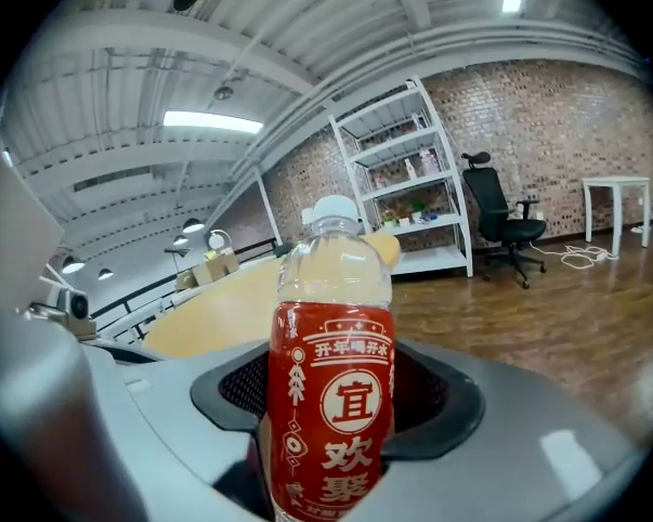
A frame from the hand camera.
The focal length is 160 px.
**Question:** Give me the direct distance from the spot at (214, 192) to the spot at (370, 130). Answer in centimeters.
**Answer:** Somewhere around 434.0 cm.

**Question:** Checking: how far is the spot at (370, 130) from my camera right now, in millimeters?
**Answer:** The spot at (370, 130) sits about 1727 mm away.

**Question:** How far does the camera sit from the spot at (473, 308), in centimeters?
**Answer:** 93.8 cm, roughly.

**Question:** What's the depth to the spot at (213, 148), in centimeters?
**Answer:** It's 228.8 cm away.

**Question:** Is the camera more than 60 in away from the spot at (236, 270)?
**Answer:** No.

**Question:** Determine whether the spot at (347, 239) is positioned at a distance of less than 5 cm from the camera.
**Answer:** No.

